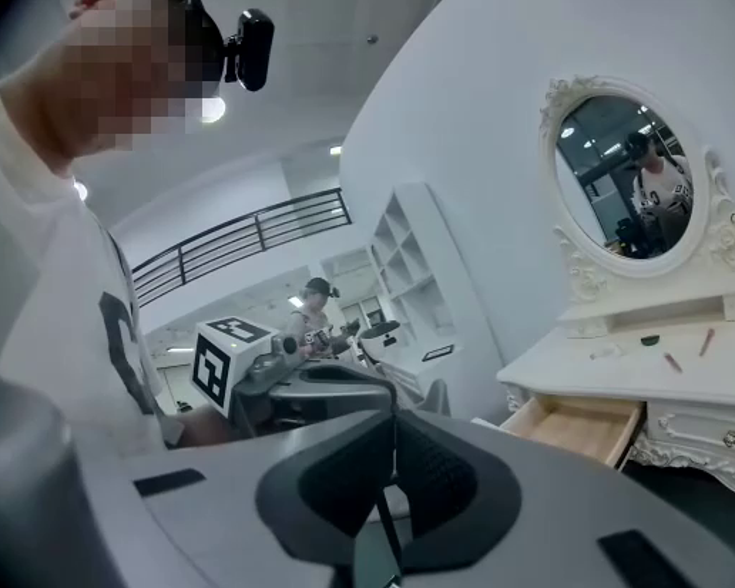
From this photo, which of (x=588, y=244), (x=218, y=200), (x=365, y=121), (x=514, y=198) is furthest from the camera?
(x=218, y=200)

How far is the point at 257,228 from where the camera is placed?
11.939 ft

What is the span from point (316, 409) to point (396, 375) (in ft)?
4.84

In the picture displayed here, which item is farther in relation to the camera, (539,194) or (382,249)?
(382,249)

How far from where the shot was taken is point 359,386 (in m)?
0.17

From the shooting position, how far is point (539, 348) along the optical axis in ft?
2.23

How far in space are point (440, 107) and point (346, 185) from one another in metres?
2.67

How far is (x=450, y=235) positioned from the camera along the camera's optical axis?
1.37 meters

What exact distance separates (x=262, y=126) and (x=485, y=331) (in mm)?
4897

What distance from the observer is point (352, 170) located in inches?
114.31

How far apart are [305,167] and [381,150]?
9.703 feet

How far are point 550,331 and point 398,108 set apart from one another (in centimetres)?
185.9

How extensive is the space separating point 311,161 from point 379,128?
3.03 metres

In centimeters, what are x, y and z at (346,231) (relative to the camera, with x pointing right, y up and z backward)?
(-37.5, 110.1, -373.9)

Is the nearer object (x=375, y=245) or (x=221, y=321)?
(x=221, y=321)

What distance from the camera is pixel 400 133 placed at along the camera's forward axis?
148.9cm

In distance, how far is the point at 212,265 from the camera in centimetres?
342.9

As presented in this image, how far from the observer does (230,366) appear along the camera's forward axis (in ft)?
0.51

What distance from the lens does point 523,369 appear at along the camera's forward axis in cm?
59.9

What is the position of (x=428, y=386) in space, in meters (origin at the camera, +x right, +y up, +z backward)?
(0.353, -0.555, -1.181)

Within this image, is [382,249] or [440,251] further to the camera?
[382,249]

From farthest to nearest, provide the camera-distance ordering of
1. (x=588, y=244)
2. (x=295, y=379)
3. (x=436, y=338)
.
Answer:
1. (x=436, y=338)
2. (x=588, y=244)
3. (x=295, y=379)

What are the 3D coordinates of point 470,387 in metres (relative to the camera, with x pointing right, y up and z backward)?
(0.653, -0.607, -1.205)
